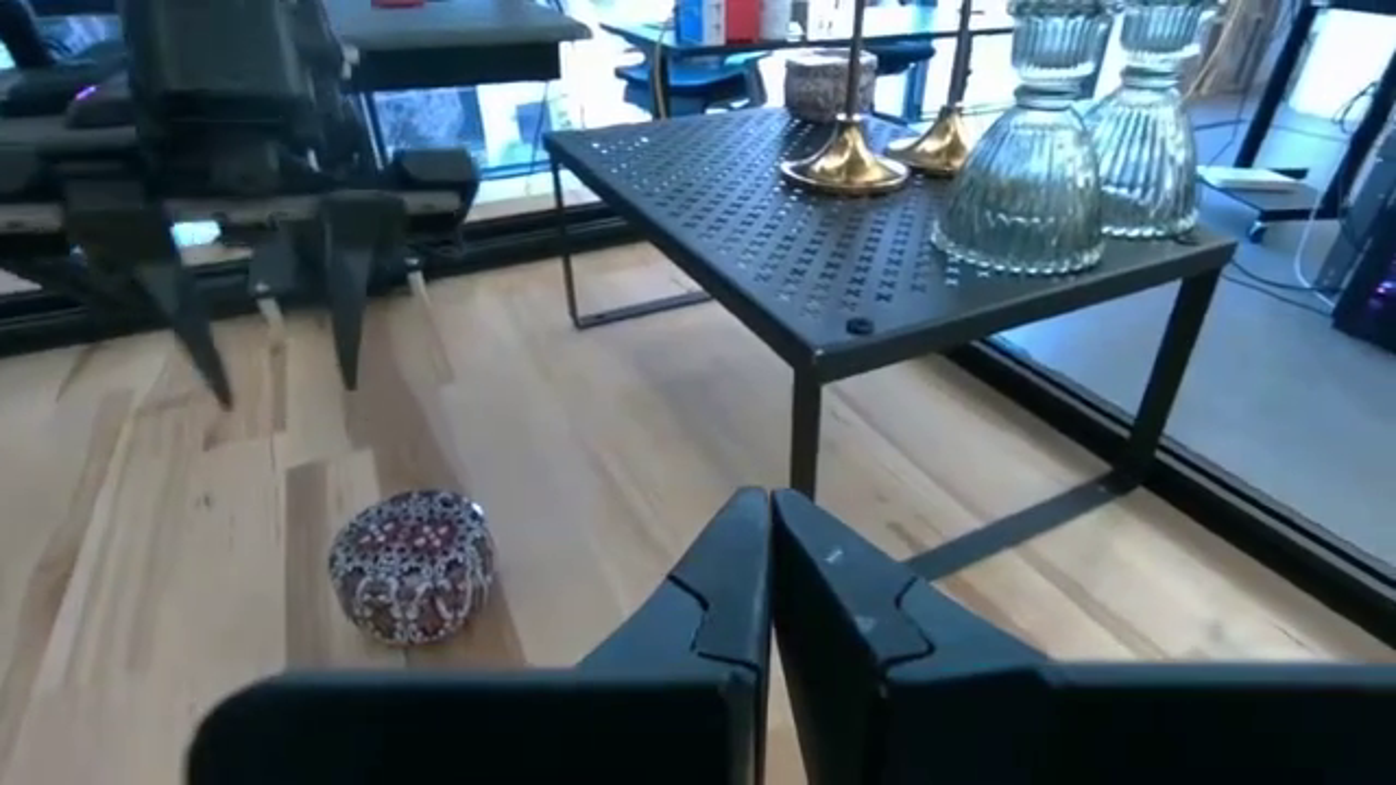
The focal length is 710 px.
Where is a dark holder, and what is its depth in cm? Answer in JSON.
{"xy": [406, 565], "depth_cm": 27.8}
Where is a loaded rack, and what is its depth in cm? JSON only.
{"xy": [873, 240], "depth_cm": 30.3}
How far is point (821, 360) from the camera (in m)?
0.223
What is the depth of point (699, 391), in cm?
45.2
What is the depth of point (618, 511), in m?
0.359
